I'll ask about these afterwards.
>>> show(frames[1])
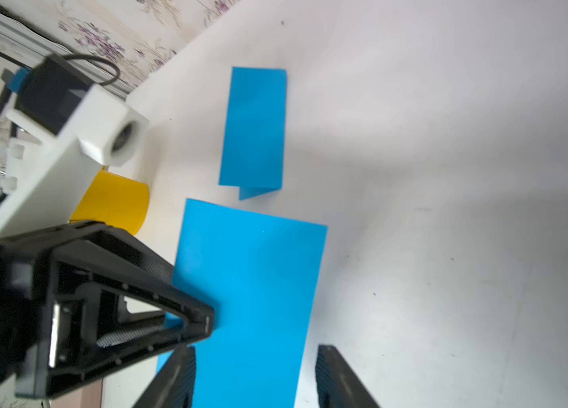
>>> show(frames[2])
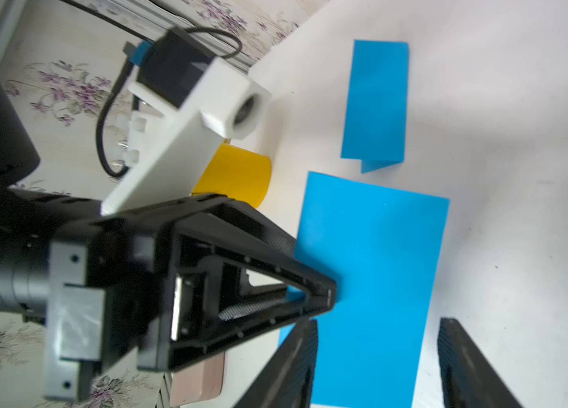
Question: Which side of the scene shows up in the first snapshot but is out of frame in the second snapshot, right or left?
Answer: Right

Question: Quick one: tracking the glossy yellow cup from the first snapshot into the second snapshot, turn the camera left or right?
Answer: Right

